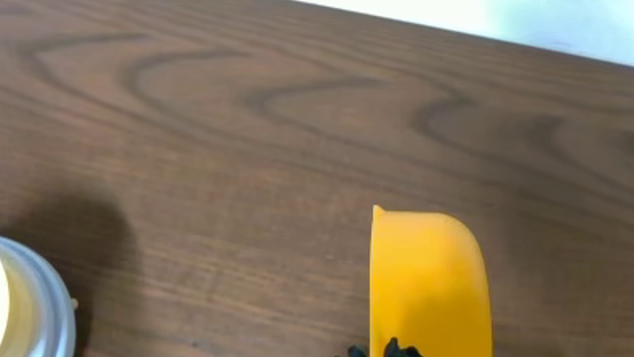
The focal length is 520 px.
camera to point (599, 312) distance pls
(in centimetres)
around 34.2 cm

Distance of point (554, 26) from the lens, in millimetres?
around 419 mm

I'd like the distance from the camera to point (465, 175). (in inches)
around 15.4 in

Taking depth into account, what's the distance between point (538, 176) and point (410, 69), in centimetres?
around 13.6 cm

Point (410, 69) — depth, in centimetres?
around 43.4 cm

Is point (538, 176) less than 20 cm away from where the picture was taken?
no

